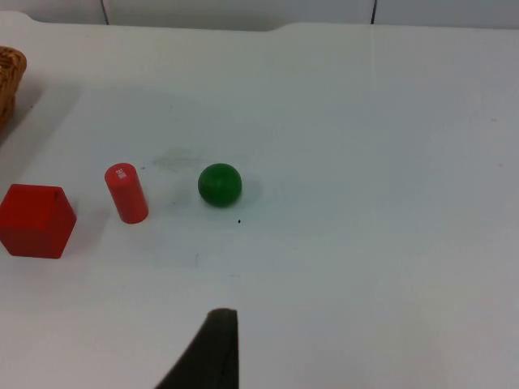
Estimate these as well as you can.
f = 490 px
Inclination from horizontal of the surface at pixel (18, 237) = 88°
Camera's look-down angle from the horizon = 49°
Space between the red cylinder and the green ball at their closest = 5.2 cm
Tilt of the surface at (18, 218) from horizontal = 6°
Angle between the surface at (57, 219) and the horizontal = 90°
